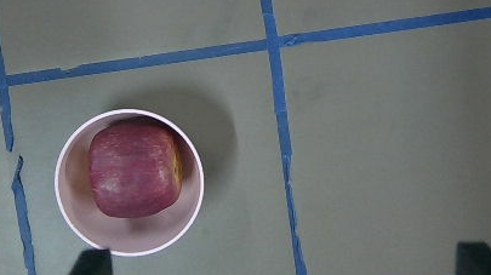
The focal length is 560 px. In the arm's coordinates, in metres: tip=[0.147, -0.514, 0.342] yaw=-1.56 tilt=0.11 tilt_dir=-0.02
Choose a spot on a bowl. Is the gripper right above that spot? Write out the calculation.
Bowl: at (130, 236)
Where the gripper would land: (255, 121)
Gap right in the picture ~ -0.110 m
Gap up in the picture ~ -0.095 m
Picture right, in the arm's axes = (cos(yaw), sin(yaw)) = (cos(-1.56), sin(-1.56)) = (0.011, -1.000)
Picture up, in the arm's axes = (-sin(yaw), cos(yaw)) = (1.000, 0.011)
Move = gap right * picture right + gap up * picture up = -0.110 * (0.011, -1.000) + (-0.095) * (1.000, 0.011) = (-0.096, 0.109) m
Target = tip + move = (0.147, -0.514) + (-0.096, 0.109) = (0.051, -0.405) m
Length of the move = sqrt((-0.096)**2 + 0.109**2) = 0.145 m
Lined up (within 0.02 m)? 0.145 >= 0.02, so no
